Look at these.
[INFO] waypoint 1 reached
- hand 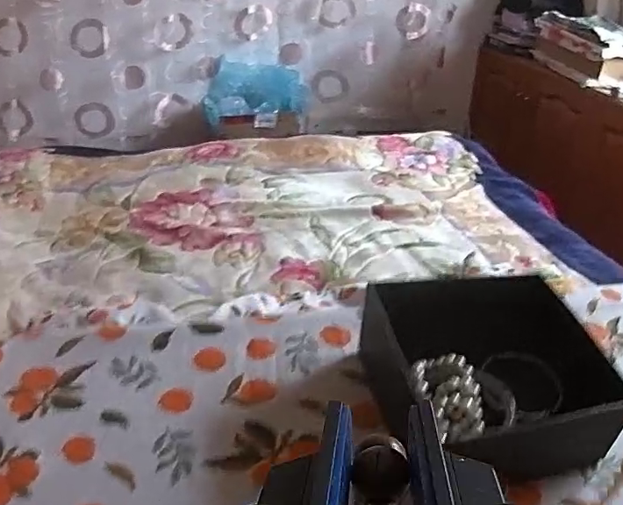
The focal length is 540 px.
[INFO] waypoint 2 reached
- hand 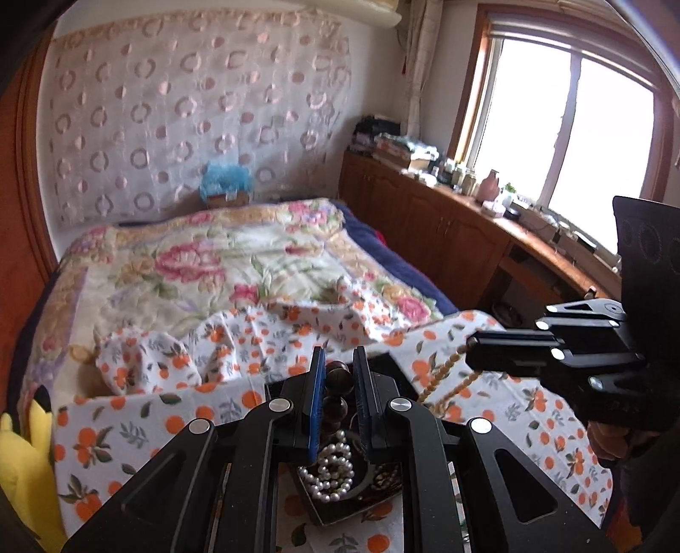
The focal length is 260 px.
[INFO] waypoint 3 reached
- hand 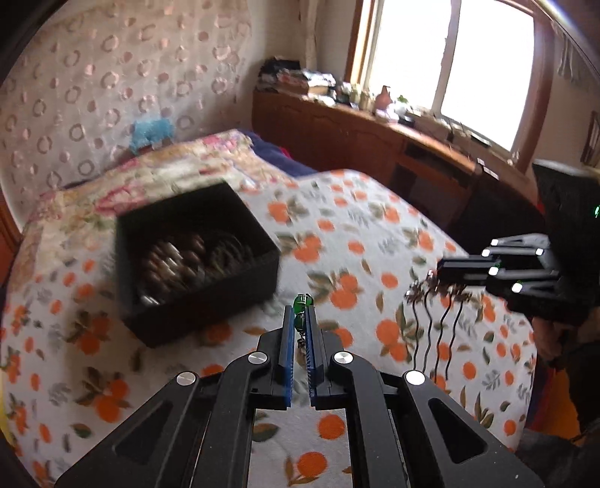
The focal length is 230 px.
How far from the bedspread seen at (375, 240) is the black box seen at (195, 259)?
approximately 0.215 m
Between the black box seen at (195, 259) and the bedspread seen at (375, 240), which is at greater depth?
the bedspread
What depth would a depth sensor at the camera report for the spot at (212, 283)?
approximately 0.144 m
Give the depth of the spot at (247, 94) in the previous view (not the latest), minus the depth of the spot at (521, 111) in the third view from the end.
-0.655 m
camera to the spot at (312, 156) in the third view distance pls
approximately 1.616 m
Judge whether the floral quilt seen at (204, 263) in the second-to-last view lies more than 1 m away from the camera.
no
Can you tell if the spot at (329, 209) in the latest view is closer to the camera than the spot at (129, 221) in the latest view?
no
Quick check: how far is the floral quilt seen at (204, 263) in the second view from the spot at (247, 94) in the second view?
approximately 1.342 m
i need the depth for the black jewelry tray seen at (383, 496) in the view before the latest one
approximately 0.181 m
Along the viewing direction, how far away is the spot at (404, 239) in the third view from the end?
approximately 1.078 m
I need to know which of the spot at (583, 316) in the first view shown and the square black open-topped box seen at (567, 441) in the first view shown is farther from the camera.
the spot at (583, 316) in the first view shown
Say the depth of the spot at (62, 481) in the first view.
approximately 0.257 m
